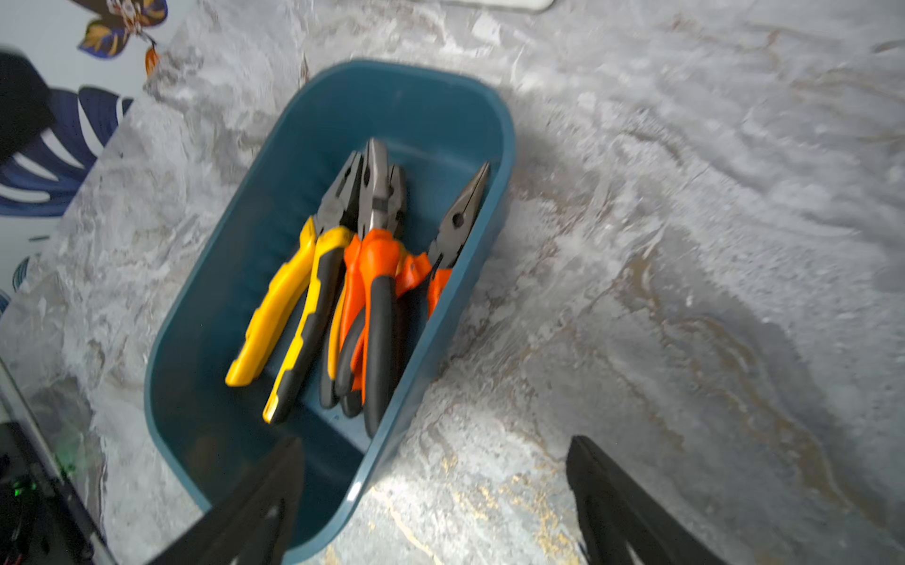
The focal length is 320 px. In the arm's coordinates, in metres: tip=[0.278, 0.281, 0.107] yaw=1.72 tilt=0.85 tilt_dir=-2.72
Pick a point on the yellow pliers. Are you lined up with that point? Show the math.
Yellow pliers: pixel (312, 271)
Spot straight below the gripper: (489, 428)
Error right in the image ≈ -0.108 m
Error up in the image ≈ 0.088 m
Image right, in the arm's axes = (cos(yaw), sin(yaw)) = (cos(1.72), sin(1.72)) = (-0.149, 0.989)
Image up, in the arm's axes = (-sin(yaw), cos(yaw)) = (-0.989, -0.149)
Move = error right × image right + error up × image up = -0.108 × (-0.149, 0.989) + 0.088 × (-0.989, -0.149) = (-0.071, -0.120) m
Goal = tip + move = (0.278, 0.281) + (-0.071, -0.120) = (0.207, 0.161) m
Length of the move = √((-0.071)² + (-0.120)²) = 0.139 m
Lined up (within 0.02 m)? 0.139 ≥ 0.02, so no
